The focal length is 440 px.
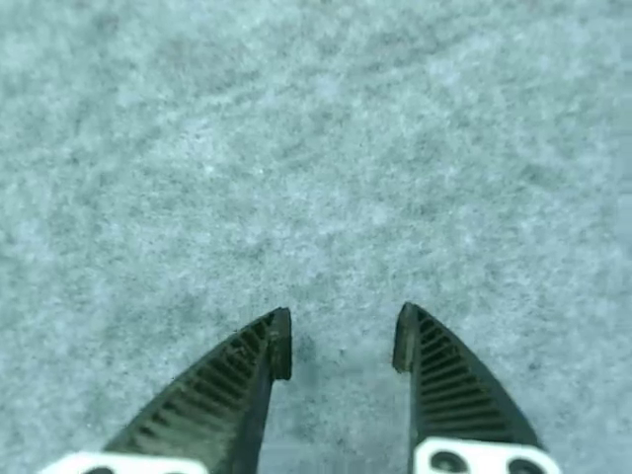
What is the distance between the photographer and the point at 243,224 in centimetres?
13.2

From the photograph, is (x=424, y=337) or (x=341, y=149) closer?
(x=424, y=337)

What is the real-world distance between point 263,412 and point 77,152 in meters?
0.095

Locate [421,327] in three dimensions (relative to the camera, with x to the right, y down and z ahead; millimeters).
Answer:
(23, 22, 112)

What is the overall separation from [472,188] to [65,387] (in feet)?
0.447

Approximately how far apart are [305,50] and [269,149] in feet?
0.099

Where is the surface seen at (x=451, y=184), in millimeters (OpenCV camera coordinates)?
(35, -15, 128)

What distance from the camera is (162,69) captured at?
132 millimetres

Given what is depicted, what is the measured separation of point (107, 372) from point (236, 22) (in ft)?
0.366

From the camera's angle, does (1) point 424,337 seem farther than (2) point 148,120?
No

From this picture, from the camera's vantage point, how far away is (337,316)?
5.16 inches

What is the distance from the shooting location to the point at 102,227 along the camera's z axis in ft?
0.442

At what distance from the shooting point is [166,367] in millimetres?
135

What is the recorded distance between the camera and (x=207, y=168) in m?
0.132

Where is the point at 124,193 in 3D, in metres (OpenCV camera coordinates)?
(-0.061, -0.014, 0.134)

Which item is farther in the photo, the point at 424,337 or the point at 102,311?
the point at 102,311

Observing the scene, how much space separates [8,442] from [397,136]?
0.504 ft

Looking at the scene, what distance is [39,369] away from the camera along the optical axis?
137mm

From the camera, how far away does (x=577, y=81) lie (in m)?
0.124

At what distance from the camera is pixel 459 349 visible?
4.08 inches

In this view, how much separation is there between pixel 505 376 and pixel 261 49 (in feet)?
0.387
